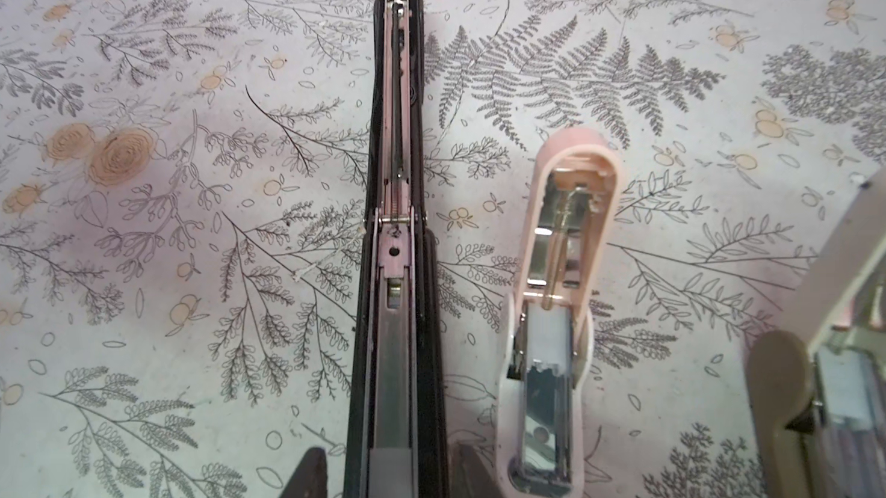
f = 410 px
If the beige stapler near (x=843, y=357) were nudged slightly to the right in the image, would the gap between it and the opened black stapler near (x=397, y=325) in the photo shrink?
no
With image x growing to the right, if the target is the pink stapler near (x=559, y=264) and the gripper is at the beige stapler near (x=843, y=357), is the error (target x minus gripper x) positive or negative?
negative
